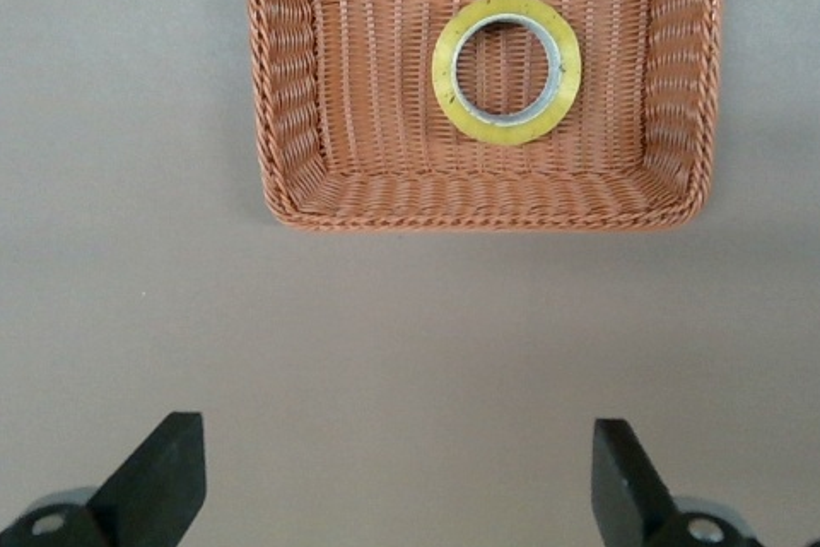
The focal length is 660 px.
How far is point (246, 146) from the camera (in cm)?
56.6
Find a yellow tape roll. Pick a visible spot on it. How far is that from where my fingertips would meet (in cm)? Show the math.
Where the fingertips would meet: pixel (399, 454), depth ~ 16.4 cm
Yellow tape roll: pixel (501, 129), depth ~ 51.1 cm
Ahead = object depth - fingertip depth = 51.1 - 16.4 = 34.7 cm
Right of the fingertips ~ 5.7 cm
Down from the fingertips ~ -12.0 cm
Total distance = sqrt(ahead**2 + right**2 + down**2) = sqrt(34.7**2 + 5.7**2 + (-12.0)**2) = 37.2 cm
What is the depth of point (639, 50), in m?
0.54
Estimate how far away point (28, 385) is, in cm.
61.1
